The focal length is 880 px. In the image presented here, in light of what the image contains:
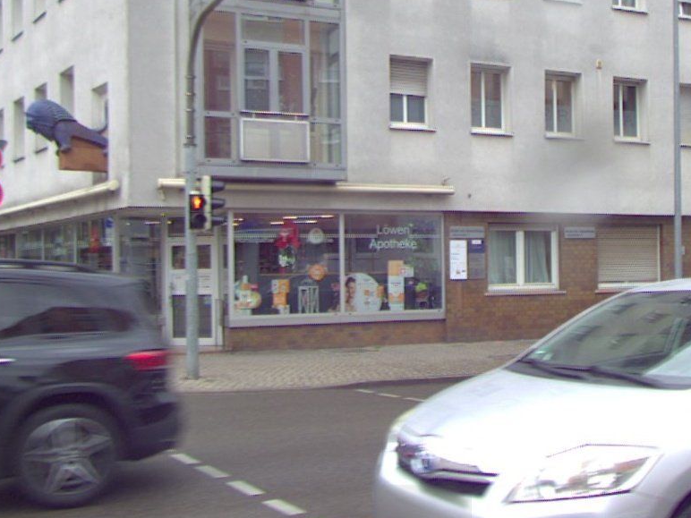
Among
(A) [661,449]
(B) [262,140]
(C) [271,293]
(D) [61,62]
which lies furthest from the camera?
(D) [61,62]

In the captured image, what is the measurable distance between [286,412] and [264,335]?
5.55m

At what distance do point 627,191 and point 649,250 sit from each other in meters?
1.66

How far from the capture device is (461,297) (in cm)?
1889

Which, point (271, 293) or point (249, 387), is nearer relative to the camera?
point (249, 387)

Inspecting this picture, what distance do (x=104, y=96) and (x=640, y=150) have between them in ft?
39.3

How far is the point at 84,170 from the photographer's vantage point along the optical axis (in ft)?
56.9

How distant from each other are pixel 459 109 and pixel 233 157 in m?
5.24

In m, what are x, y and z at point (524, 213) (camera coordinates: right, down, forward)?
(4.01, -0.98, 19.50)

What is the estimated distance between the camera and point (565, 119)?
788 inches

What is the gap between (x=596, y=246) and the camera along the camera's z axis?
20.4 metres

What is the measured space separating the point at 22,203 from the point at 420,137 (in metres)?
9.96

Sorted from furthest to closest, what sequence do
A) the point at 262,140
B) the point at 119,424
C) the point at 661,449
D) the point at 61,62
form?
1. the point at 61,62
2. the point at 262,140
3. the point at 119,424
4. the point at 661,449

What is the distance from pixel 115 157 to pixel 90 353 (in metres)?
10.4

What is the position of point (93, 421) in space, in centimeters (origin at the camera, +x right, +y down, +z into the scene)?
(-173, 108, 624)

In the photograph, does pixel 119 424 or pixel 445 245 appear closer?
pixel 119 424

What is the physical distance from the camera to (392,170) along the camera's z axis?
1808cm

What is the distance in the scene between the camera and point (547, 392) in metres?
5.08

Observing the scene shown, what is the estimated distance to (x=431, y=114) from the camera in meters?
18.4

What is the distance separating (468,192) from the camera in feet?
61.4

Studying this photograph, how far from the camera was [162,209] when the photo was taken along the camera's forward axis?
53.9 feet

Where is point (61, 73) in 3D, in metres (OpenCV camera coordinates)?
(-6.02, -3.79, 19.37)

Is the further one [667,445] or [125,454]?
[125,454]
